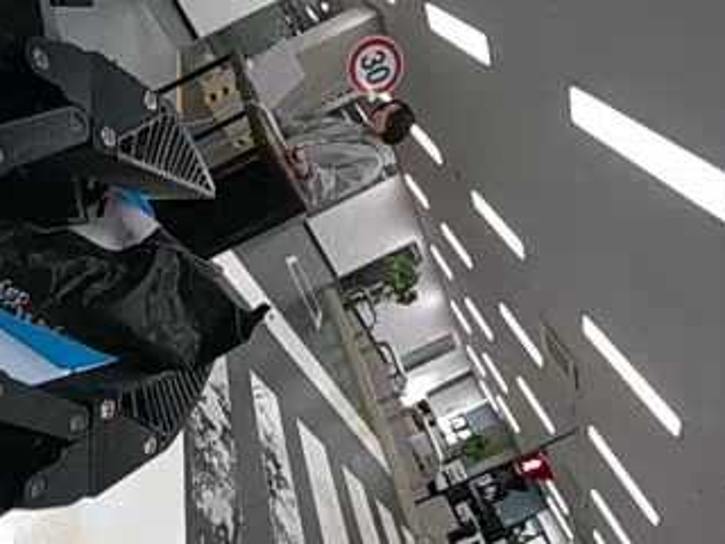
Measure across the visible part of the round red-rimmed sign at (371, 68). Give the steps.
Real span: about 48.7 cm
Edge pixels: (347, 68), (402, 68)
Span in pixels = 402 - 347 = 55 px
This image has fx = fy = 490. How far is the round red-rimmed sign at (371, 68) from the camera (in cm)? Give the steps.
Distance = focal length * real span / span in pixels = 490 * 48.7 / 55 = 433.9 cm
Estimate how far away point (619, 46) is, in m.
2.603
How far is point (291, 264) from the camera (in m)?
7.231
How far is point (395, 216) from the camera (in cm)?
918.1
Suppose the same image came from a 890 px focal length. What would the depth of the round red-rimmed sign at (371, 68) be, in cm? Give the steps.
Distance = focal length * real span / span in pixels = 890 * 48.7 / 55 = 788.1 cm
